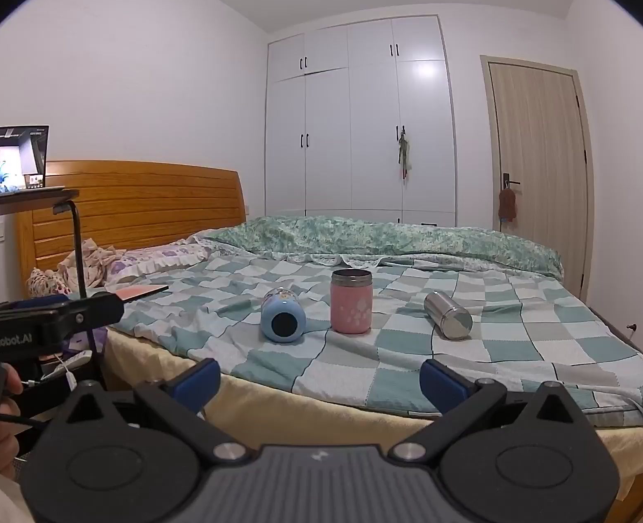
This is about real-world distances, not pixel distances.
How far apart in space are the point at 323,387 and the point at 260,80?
3.014 meters

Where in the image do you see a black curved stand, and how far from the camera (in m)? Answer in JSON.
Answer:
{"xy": [79, 255], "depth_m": 0.444}

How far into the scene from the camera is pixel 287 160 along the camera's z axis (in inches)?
105.37

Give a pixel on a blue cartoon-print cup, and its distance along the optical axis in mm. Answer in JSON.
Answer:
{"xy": [282, 315], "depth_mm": 507}

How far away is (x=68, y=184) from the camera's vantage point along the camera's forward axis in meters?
1.065

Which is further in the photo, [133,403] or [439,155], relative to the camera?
[439,155]

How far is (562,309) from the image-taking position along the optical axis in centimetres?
56.7

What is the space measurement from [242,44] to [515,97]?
237.8 cm

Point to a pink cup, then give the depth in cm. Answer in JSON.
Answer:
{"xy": [352, 301], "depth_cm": 54.5}

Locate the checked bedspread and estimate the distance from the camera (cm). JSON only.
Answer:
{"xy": [505, 333], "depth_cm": 50.2}

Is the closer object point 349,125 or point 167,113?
point 167,113

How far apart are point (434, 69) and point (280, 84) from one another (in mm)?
1429

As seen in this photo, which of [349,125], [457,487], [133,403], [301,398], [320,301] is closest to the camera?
[457,487]

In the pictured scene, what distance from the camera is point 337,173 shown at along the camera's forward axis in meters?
2.498

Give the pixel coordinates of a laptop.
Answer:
[17,160]

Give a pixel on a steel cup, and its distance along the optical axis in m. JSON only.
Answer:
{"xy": [447, 315], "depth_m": 0.519}

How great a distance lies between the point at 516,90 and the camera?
1.776 m

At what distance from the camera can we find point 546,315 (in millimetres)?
545

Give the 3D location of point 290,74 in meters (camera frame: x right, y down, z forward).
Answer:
(-0.297, -1.809, 2.541)

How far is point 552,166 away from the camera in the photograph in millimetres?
1764

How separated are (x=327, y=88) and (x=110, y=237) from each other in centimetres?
212.0

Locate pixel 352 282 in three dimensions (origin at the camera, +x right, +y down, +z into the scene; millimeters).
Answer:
(56, 37, 547)

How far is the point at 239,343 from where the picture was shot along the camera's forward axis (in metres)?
0.488
